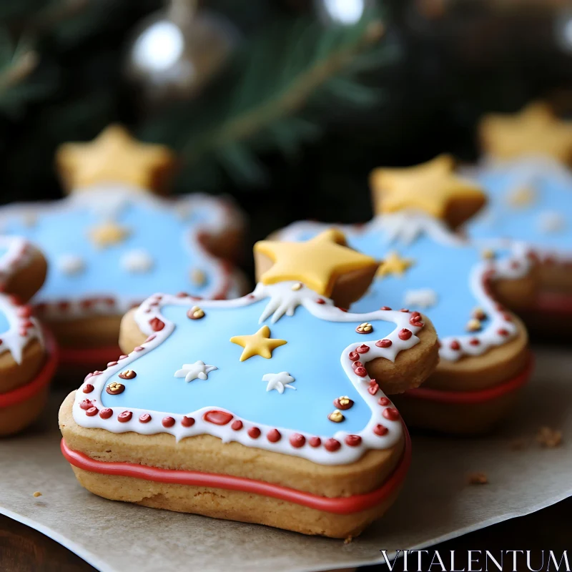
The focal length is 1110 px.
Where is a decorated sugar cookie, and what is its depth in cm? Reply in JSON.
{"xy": [257, 400], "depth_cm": 22.6}
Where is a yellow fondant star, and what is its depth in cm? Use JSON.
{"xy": [313, 260], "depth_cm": 25.9}
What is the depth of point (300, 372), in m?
0.232
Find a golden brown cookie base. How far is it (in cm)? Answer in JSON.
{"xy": [231, 457], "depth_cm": 22.0}
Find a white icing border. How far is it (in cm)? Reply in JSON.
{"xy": [242, 436], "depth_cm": 22.0}
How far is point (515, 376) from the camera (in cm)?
26.5
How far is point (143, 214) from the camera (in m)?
0.327
